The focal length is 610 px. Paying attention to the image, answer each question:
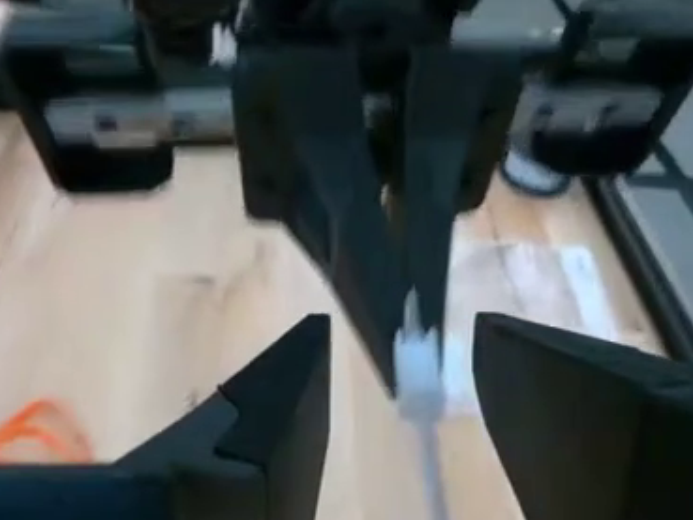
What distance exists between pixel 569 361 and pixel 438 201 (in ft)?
0.207

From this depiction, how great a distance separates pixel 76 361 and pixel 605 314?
1.188ft

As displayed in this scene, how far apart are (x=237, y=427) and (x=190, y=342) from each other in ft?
1.086

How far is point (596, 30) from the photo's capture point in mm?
157

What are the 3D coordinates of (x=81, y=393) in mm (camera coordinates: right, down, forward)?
(-153, 77, 352)

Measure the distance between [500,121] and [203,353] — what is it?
27.4 cm

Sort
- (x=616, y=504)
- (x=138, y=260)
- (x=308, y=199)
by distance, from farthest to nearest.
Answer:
(x=138, y=260), (x=308, y=199), (x=616, y=504)

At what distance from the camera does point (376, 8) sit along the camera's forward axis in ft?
0.515

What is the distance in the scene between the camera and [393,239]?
133 millimetres

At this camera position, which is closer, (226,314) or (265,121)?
(265,121)

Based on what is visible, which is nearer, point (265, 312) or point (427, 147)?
point (427, 147)

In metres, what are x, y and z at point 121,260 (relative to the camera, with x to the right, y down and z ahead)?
(-0.156, 0.000, 0.419)

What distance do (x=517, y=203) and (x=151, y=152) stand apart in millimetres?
392

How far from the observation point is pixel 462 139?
0.143 m

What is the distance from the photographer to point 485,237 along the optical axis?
485 millimetres

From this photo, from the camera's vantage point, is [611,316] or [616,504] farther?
[611,316]

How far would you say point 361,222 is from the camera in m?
0.132

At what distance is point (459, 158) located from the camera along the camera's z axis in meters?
0.141

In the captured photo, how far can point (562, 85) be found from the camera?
17.1cm

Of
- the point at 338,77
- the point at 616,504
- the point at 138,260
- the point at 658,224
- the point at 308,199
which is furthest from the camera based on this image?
the point at 658,224

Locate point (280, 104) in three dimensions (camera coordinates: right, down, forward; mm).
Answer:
(-15, -36, 139)

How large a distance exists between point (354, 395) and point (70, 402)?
0.164 meters

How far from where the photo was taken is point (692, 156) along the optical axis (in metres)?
1.901
